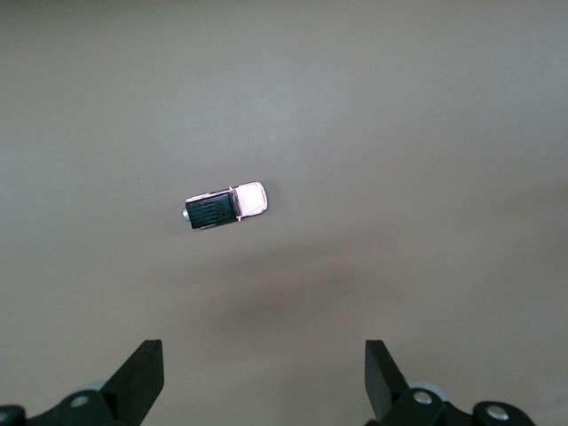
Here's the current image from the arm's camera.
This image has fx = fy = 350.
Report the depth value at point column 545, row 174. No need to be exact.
593 mm

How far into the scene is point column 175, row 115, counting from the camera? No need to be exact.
555 mm

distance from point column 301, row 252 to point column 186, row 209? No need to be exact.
202 mm

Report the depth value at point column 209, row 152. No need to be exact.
565 mm

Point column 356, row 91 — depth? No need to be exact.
563 mm

